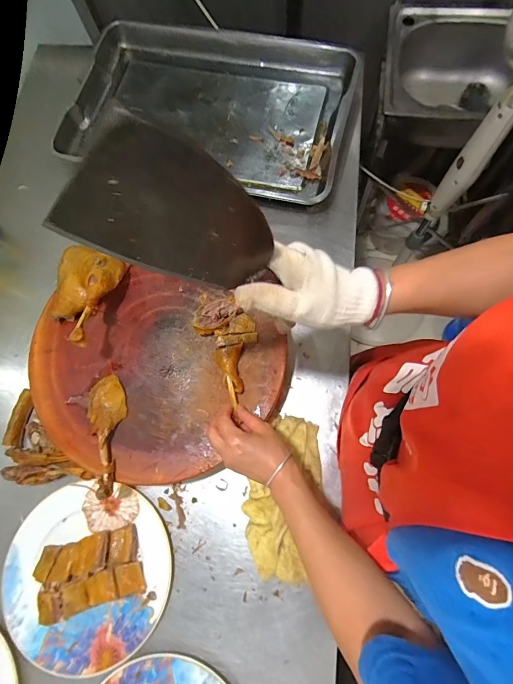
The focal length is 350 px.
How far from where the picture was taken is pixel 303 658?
49.3 centimetres

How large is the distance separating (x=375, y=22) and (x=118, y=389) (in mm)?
1132

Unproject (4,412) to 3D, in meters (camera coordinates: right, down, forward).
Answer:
(-0.500, 0.139, 0.689)

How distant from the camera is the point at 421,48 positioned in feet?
2.865

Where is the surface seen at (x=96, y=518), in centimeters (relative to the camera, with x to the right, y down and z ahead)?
(-25.5, 28.2, 55.5)

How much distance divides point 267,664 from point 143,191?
2.060 ft

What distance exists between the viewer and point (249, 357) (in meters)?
0.543

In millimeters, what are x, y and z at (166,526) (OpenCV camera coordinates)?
(-142, 292, 550)

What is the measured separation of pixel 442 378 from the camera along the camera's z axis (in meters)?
0.252

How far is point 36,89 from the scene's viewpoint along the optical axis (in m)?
0.892

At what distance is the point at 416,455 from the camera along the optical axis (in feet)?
0.818

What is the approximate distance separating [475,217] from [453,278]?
94.3 cm

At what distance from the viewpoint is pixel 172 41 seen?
75.9 cm

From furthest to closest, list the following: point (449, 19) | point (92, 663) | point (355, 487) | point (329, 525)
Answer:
point (449, 19)
point (92, 663)
point (355, 487)
point (329, 525)

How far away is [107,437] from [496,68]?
3.965ft

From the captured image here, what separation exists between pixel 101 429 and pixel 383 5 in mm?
1184

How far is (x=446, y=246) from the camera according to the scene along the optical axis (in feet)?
3.838

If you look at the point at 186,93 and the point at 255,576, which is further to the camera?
the point at 186,93

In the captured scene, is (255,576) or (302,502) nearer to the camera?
(302,502)

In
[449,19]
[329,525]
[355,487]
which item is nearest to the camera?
[329,525]

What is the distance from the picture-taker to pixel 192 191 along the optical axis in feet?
0.684

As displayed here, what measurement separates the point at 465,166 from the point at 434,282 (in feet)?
1.868

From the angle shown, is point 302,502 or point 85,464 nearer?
point 302,502
